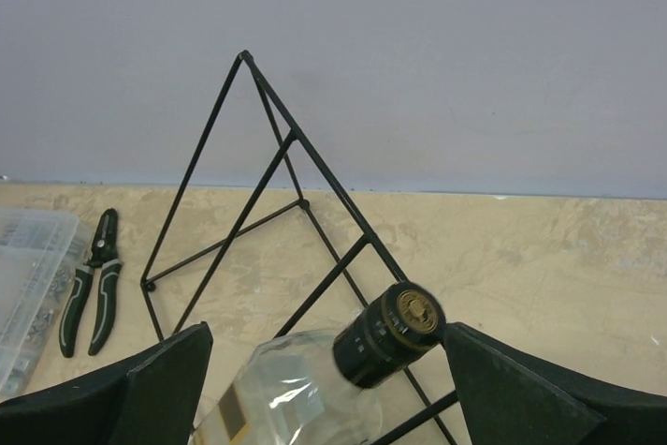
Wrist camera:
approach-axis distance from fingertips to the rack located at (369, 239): 2.5 inches.
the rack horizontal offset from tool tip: 0.8 inches to the right.
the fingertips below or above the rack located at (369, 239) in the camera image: Below.
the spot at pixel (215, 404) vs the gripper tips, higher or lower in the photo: Lower.
